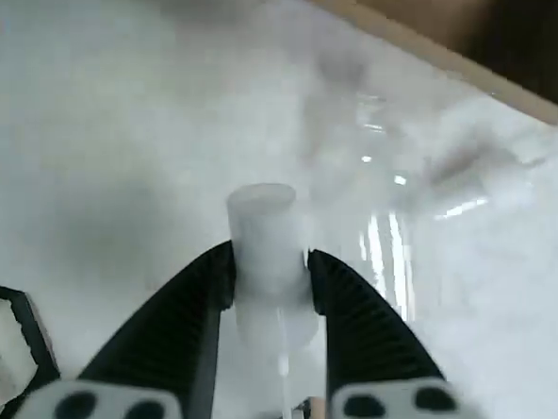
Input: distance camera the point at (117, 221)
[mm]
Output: 219 millimeters
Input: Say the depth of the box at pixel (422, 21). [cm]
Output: 18.2 centimeters
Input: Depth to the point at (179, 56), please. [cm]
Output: 19.0 centimeters
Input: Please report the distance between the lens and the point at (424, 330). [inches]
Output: 9.1 inches
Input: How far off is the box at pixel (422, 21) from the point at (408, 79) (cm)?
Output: 2.4 centimeters
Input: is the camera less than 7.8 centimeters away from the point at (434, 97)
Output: no
